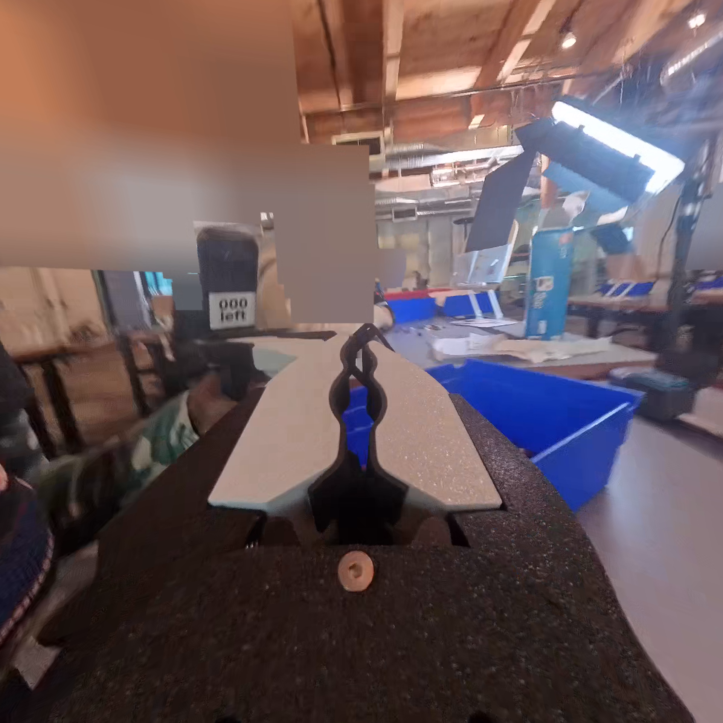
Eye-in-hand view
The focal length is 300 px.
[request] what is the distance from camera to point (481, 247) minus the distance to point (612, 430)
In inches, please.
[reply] 35.4 in behind.
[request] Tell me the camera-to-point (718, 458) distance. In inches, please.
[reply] Roughly 13.7 in.
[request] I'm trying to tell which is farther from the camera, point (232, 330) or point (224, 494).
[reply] Point (232, 330) sits farther back.
